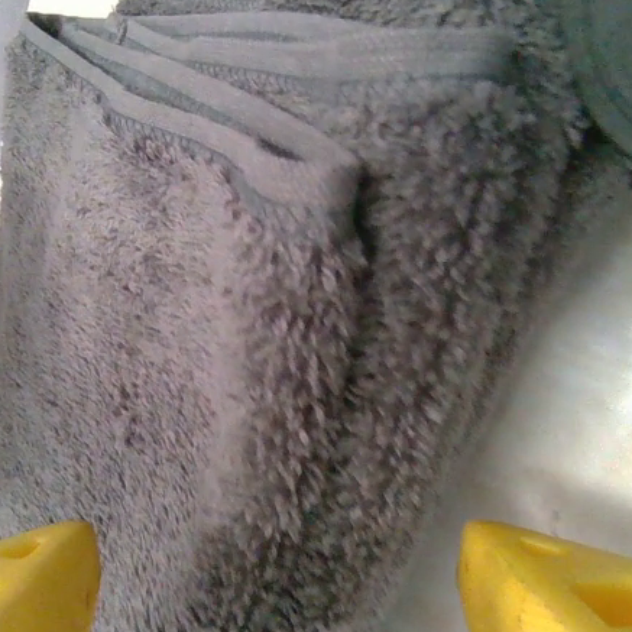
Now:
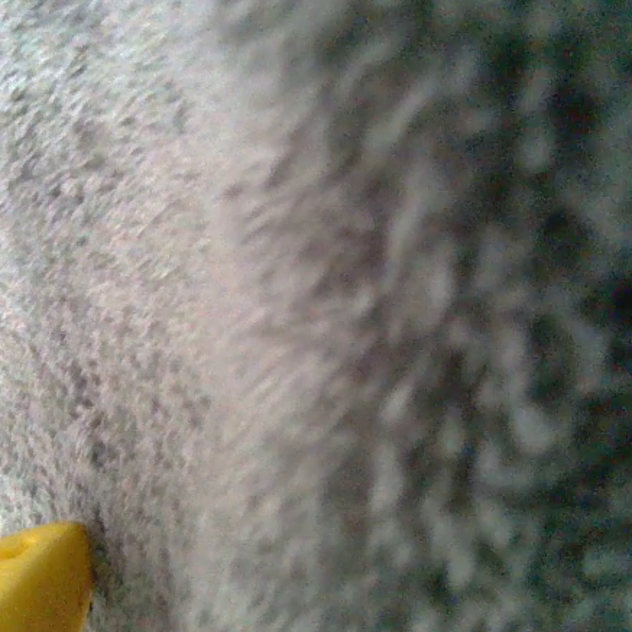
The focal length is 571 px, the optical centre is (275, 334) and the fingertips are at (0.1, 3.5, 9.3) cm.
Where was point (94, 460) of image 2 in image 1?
[127, 441]
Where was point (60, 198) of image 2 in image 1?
[127, 291]
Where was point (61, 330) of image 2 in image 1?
[117, 363]
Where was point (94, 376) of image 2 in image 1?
[136, 393]
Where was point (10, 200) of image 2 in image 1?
[98, 283]
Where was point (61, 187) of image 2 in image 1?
[129, 285]
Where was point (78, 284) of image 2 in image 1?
[133, 339]
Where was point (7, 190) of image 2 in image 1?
[97, 278]
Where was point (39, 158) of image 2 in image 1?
[118, 265]
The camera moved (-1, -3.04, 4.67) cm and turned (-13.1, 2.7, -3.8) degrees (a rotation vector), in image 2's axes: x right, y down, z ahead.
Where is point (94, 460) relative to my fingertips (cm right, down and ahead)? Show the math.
Match in image 1: (127, 441)
Lens distortion: small
With the camera's turn undone = (127, 441) rotated by (13.1, -2.7, 3.8) degrees = (98, 299)
Parallax in y = 299 - 460 = -161 px
Pixels from centre = 299 - 334 = -35 px
Depth = (focal length * move down - pixels from centre * move ahead) / parallax = (571 * (-3.04) - (-35) * 4.67) / (-161) = (-1735.84 - (-163.45)) / (-161) = -1572.39 / (-161) = 9.8 cm
Right of the camera = (x - centre x) * depth / focal length = (94 - 275) * 9.8 / 571 = -3.1 cm
Down from the camera = (y - centre y) * depth / focal length = (460 - 334) * 9.8 / 571 = 2.2 cm
From the fingertips = (right, down, depth) - fingertips = (-3.1, 2.2, 9.8) - (0.1, 3.5, 9.3) = (-3.2, -1.3, 0.5) cm
Is that point where the fingertips would close? maybe
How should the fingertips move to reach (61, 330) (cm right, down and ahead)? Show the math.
Match in image 1: (117, 363)
Lens distortion: small
With the camera's turn undone = (117, 363) rotated by (13.1, -2.7, 3.8) degrees = (87, 219)
Parallax in y = 219 - 330 = -111 px
Pixels from centre = 219 - 334 = -115 px
Depth = (focal length * move down - pixels from centre * move ahead) / parallax = (571 * (-3.04) - (-115) * 4.67) / (-111) = (-1735.84 - (-537.05)) / (-111) = -1198.79 / (-111) = 10.8 cm
Right of the camera = (x - centre x) * depth / focal length = (61 - 275) * 10.8 / 571 = -4.0 cm
Down from the camera = (y - centre y) * depth / focal length = (330 - 334) * 10.8 / 571 = -0.1 cm
From the fingertips = (right, down, depth) - fingertips = (-4.0, -0.1, 10.8) - (0.1, 3.5, 9.3) = (-4.1, -3.6, 1.5) cm
Is that point where the fingertips would close? no
